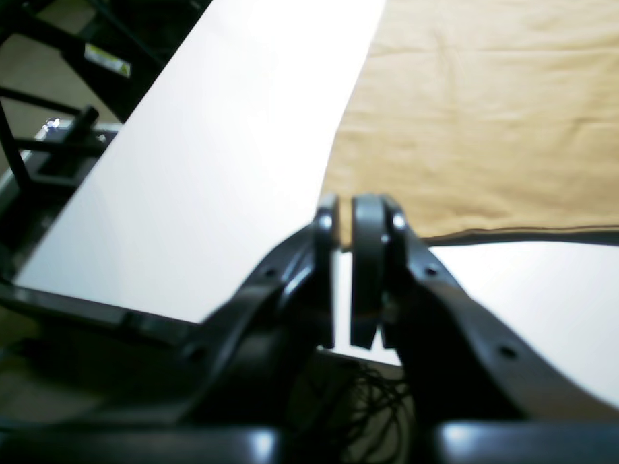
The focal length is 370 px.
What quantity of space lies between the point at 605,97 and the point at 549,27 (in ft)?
0.314

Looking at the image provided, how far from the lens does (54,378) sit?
1.093 m

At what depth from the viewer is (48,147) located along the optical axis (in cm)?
94.5

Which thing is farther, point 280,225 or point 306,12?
point 306,12

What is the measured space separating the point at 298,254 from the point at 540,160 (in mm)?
222

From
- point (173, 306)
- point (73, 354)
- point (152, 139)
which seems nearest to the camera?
point (173, 306)

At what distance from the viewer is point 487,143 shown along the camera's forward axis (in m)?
0.255

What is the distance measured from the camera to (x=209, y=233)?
0.939 feet

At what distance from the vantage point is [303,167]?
294 millimetres

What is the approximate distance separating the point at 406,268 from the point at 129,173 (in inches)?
12.55

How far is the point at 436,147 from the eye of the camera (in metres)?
0.265

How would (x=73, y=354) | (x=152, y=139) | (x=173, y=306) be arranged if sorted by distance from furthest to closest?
1. (x=73, y=354)
2. (x=152, y=139)
3. (x=173, y=306)

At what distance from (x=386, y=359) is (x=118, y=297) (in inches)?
7.72

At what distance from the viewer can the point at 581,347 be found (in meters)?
0.175

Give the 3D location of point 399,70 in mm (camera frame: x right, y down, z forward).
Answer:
(81, -144, 322)

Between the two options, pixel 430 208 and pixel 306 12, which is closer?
pixel 430 208

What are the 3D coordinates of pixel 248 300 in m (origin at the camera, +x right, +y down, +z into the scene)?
(-0.013, 0.015, 0.081)

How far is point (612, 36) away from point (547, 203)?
0.185 m

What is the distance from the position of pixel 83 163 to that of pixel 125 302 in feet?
2.904

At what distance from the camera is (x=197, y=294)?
260 millimetres

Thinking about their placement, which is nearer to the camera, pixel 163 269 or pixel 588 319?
pixel 588 319

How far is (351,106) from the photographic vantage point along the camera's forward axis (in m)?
0.315

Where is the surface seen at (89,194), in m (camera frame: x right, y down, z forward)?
(-0.188, -0.032, 0.343)
